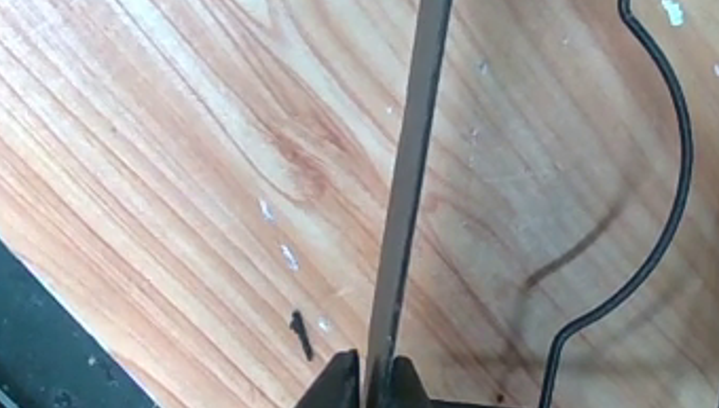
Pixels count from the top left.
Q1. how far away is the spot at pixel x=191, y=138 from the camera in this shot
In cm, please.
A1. approx. 19.0 centimeters

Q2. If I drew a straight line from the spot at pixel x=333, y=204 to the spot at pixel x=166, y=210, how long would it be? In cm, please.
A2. approx. 3.5 centimeters

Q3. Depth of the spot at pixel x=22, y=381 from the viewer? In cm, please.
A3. approx. 20.3 centimeters

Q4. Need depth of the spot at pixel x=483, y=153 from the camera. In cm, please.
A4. approx. 19.0 centimeters

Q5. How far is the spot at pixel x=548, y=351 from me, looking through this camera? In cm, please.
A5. approx. 19.7 centimeters

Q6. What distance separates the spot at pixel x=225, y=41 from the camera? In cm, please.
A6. approx. 18.7 centimeters

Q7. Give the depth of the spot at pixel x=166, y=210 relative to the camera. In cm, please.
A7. approx. 19.2 centimeters

